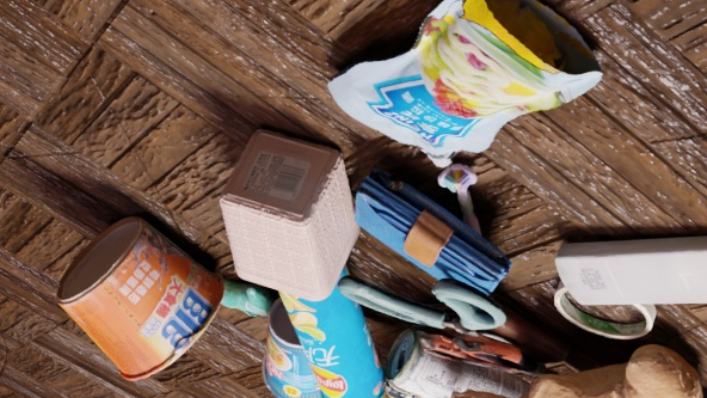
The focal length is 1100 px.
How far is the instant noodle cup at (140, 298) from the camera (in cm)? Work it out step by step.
Edges: (87, 245), (190, 348)
Physical size across the view ≈ 15.2 cm
Size in pixels = √((190 − 87)² + (348 − 245)²) = 146 px
Distance = focal length × physical size / size in pixels = 1100 × 15.2 / 146 = 114.5 cm
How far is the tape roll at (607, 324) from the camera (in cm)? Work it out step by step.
Edges: (554, 304), (653, 326)
Physical size across the view ≈ 8.6 cm
Size in pixels = √((653 − 554)² + (326 − 304)²) = 101 px
Distance = focal length × physical size / size in pixels = 1100 × 8.6 / 101 = 93.7 cm
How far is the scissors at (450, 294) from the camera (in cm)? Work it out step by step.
Edges: (337, 287), (505, 315)
Physical size across the view ≈ 14.6 cm
Size in pixels = √((505 − 337)² + (315 − 287)²) = 170 px
Distance = focal length × physical size / size in pixels = 1100 × 14.6 / 170 = 94.5 cm
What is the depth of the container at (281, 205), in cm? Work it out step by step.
Edges: (287, 136), (288, 294)
Physical size across the view ≈ 13.0 cm
Size in pixels = √((288 − 287)² + (294 − 136)²) = 158 px
Distance = focal length × physical size / size in pixels = 1100 × 13.0 / 158 = 90.5 cm
